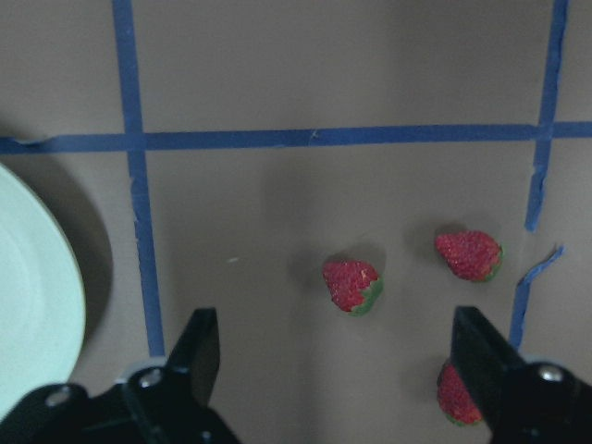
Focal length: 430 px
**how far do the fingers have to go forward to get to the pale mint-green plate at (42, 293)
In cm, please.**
roughly 8.1 centimeters

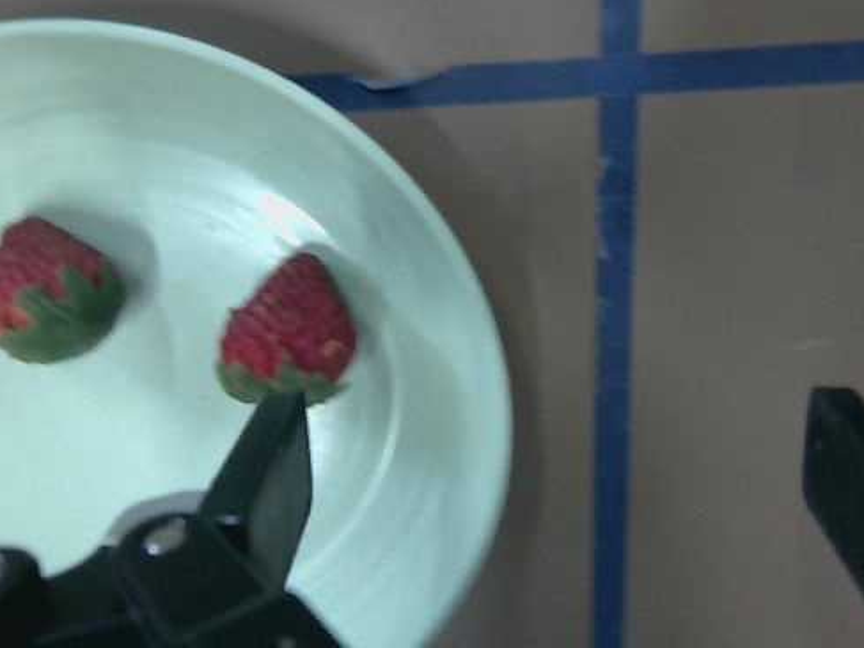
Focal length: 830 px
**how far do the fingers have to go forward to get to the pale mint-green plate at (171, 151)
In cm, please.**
roughly 4.6 centimeters

